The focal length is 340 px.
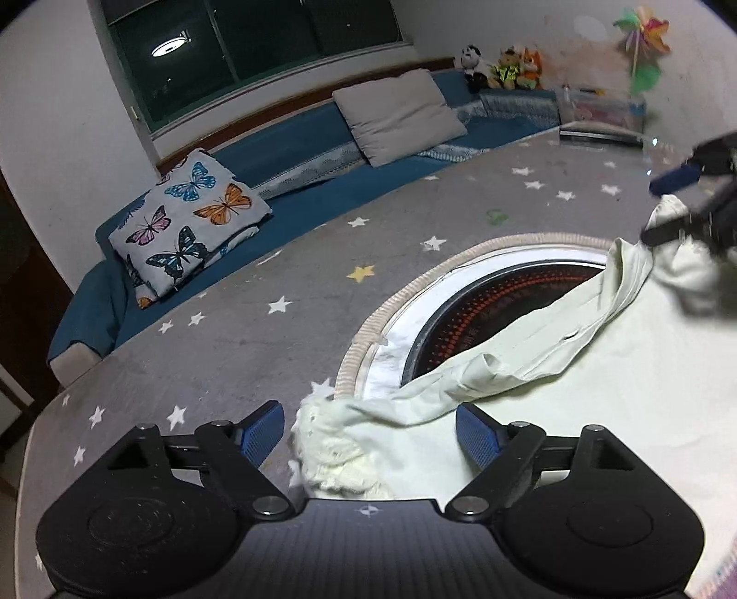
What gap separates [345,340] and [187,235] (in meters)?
1.222

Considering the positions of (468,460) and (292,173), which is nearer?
(468,460)

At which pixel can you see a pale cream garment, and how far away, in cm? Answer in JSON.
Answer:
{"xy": [575, 368], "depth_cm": 17.9}

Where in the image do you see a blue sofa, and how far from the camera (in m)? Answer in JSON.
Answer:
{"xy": [322, 184], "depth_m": 1.575}

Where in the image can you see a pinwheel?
(645, 41)

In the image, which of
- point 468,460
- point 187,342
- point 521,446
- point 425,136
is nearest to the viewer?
point 521,446

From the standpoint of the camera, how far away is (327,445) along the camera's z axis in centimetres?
15.7

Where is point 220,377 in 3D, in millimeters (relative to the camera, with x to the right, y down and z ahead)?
(-126, 47, 264)

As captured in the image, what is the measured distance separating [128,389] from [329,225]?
306 millimetres

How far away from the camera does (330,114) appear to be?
1.514 meters

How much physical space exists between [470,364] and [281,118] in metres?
1.917

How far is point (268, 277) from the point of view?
14.15 inches

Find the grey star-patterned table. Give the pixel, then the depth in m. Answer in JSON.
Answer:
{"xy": [258, 349], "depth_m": 0.276}

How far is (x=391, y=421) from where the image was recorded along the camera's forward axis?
163 millimetres

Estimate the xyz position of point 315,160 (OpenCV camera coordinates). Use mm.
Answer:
(-283, -826, 1594)

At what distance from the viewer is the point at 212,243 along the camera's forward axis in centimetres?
121.4

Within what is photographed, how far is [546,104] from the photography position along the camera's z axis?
51.92 inches

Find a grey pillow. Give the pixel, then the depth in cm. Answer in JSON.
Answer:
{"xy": [395, 115], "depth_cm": 149.9}

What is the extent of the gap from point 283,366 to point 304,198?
1.392 meters

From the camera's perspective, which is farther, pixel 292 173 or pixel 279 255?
pixel 292 173

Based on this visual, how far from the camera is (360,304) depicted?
283mm

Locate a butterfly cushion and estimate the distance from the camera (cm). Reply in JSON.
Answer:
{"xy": [189, 216], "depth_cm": 120.2}

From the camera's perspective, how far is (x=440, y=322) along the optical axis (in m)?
0.249
